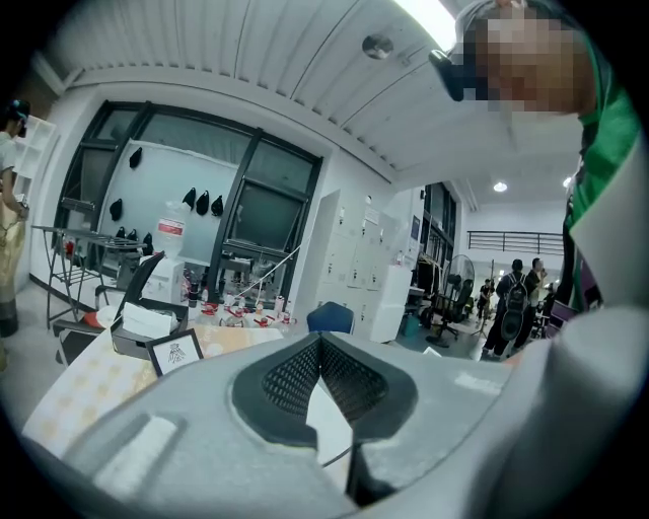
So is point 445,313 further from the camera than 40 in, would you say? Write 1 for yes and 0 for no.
1
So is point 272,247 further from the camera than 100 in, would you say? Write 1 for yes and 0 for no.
0
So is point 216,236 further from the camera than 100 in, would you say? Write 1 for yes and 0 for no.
0
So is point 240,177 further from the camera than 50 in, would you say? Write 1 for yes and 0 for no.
1
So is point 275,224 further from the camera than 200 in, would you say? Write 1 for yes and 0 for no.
0
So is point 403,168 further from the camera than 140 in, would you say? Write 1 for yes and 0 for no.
0
